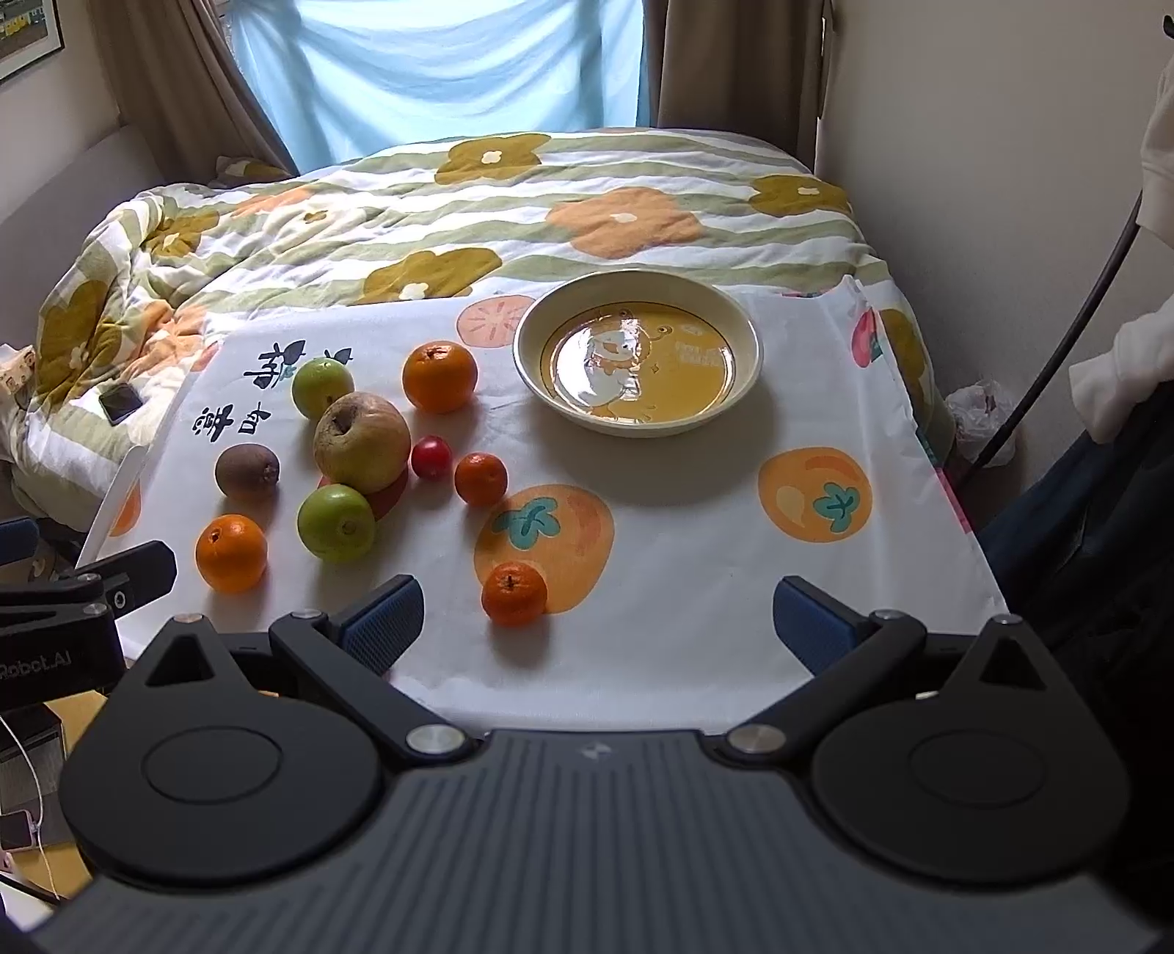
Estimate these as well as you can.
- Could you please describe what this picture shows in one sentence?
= A dark robotic gripper faces a white, fruit-patterned sheet holding assorted fruit and a round dish, with a flowery bed and a curtained window behind.
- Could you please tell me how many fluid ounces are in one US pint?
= 16 US fluid ounces
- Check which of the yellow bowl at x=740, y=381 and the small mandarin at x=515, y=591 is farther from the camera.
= yellow bowl
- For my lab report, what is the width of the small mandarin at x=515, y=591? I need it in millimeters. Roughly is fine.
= 39
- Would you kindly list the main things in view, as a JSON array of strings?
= ["robot gripper", "oranges", "small orange citrus fruits", "green round fruits", "large yellowish-red apple-like fruit", "brown fuzzy fruit", "small red round fruit", "round dish", "white patterned sheet", "bed with floral bedding", "curtains", "blue cloth over the window"]
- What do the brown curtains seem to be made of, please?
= Fabric
